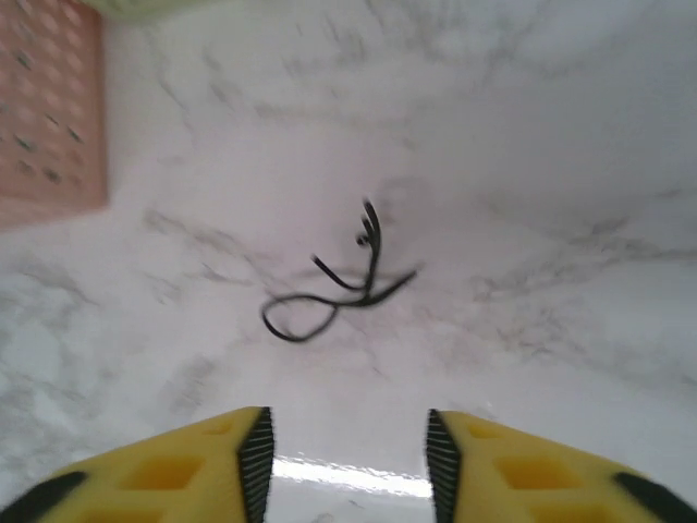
Taken left-right from the claw, the pink perforated plastic basket near (51, 89) is located 0.170 m to the left.
Along the gripper's pointing direction, the pink perforated plastic basket near (51, 89) lies ahead of the fingertips by 0.191 m.
Aligning the fingers with the pink perforated plastic basket near (51, 89), as seen in the wrist camera, takes a vertical move of 0.056 m up.
